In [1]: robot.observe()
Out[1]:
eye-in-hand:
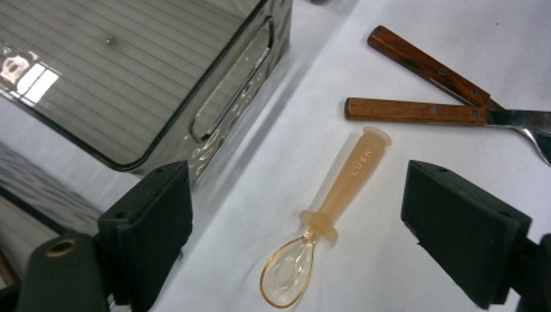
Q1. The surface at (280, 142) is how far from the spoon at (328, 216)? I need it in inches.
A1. 2.4 in.

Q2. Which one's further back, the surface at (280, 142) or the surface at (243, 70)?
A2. The surface at (280, 142).

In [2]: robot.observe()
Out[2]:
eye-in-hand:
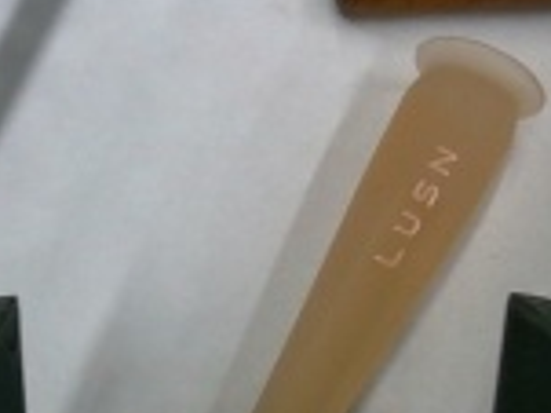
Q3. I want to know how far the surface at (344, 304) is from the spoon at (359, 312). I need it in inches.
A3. 0.1 in.

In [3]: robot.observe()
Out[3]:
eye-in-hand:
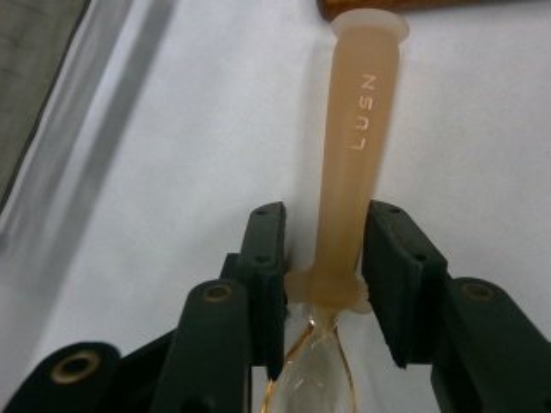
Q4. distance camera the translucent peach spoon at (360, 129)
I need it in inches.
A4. 3.5 in.

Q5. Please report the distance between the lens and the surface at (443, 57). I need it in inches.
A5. 4.4 in.

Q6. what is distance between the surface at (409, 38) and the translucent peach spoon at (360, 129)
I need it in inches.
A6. 1.8 in.

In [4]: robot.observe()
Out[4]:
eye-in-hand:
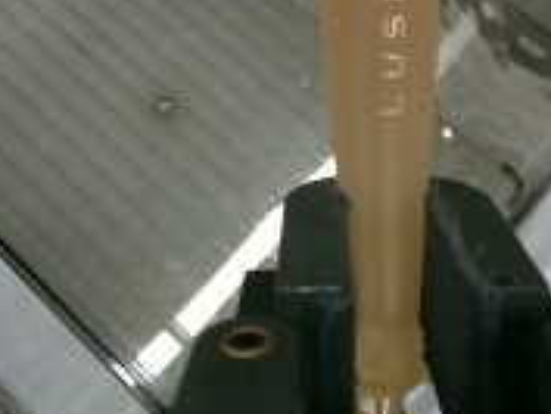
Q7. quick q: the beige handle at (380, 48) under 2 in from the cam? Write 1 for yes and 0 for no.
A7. 0

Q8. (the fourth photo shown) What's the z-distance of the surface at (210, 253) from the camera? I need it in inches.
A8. 9.8 in.

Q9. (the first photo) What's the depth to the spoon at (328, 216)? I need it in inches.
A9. 7.4 in.

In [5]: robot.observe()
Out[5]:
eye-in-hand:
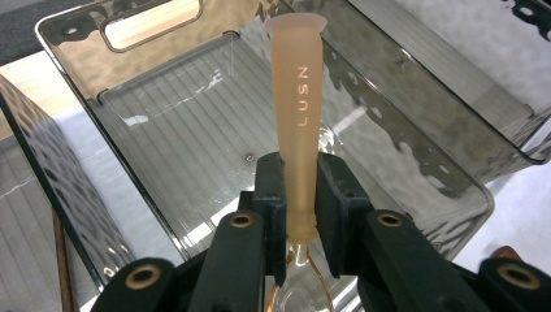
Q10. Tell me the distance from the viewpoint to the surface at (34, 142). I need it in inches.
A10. 6.1 in.

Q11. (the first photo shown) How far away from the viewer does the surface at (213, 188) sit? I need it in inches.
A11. 7.7 in.

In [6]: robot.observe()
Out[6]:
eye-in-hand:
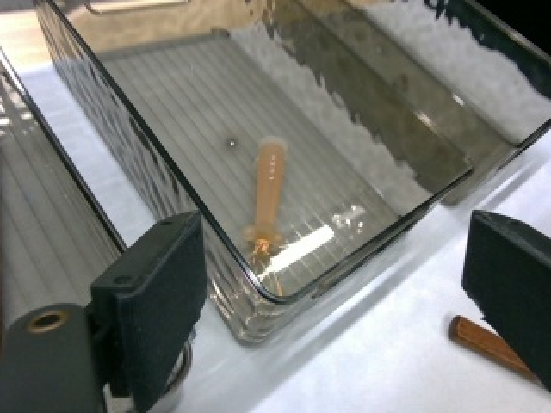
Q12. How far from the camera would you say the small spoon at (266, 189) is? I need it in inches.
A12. 9.9 in.

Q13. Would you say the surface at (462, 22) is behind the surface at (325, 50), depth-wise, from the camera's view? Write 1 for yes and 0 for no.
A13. 1

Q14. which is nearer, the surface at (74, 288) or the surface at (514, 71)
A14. The surface at (74, 288).

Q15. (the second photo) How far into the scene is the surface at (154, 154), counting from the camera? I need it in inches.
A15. 5.3 in.

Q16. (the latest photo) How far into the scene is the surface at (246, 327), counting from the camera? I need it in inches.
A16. 7.1 in.

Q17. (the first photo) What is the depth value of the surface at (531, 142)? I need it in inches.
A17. 8.0 in.

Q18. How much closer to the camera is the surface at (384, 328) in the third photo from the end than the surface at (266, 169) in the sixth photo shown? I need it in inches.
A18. 6.6 in.

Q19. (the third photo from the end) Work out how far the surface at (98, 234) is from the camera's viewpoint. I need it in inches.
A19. 9.9 in.

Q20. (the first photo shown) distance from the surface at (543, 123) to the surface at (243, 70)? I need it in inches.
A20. 8.5 in.

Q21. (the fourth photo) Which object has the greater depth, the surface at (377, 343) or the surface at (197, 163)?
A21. The surface at (197, 163).

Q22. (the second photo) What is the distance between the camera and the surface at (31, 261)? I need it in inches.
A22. 5.0 in.

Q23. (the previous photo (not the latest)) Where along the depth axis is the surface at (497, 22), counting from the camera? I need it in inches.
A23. 10.8 in.

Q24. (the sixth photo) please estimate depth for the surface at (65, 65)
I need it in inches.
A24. 9.9 in.

